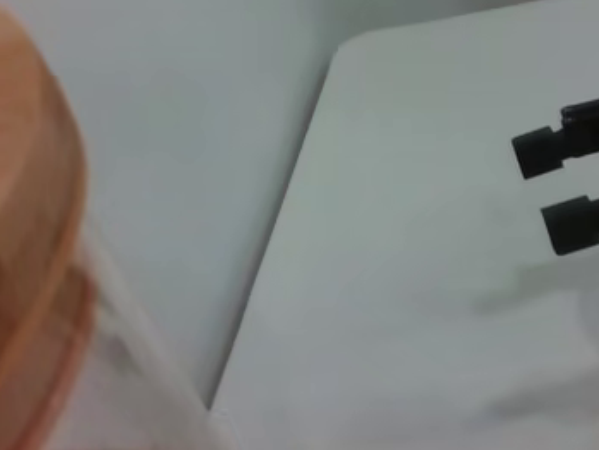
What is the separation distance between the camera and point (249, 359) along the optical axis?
0.494 m

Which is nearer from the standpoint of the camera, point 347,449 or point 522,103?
point 347,449

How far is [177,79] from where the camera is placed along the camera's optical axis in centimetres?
49.7

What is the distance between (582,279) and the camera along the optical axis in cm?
46.2

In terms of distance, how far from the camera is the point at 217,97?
0.533 m

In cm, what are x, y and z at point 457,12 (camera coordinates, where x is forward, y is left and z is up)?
(97.4, -14.9, 20.0)

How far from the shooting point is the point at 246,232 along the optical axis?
1.835 feet

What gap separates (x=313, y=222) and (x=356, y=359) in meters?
0.105

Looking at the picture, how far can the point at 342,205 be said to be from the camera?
0.557 meters

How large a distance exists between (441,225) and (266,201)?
113 mm

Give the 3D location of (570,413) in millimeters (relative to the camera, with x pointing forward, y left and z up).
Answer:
(412, -106, -73)

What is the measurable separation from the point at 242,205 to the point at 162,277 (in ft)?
0.294

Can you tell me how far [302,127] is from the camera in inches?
25.19

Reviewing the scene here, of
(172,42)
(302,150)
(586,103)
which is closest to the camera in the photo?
(586,103)

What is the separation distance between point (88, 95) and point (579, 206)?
204 millimetres

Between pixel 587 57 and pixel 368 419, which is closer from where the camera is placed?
pixel 368 419

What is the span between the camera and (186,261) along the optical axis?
501 millimetres

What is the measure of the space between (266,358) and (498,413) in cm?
11.7

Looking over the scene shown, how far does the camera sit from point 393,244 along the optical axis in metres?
0.520

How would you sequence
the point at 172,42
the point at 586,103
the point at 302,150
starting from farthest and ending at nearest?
the point at 302,150 > the point at 172,42 > the point at 586,103

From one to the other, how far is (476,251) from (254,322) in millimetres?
112

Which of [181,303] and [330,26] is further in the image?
[330,26]

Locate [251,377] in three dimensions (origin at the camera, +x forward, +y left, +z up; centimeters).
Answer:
(48.5, 2.2, -6.9)
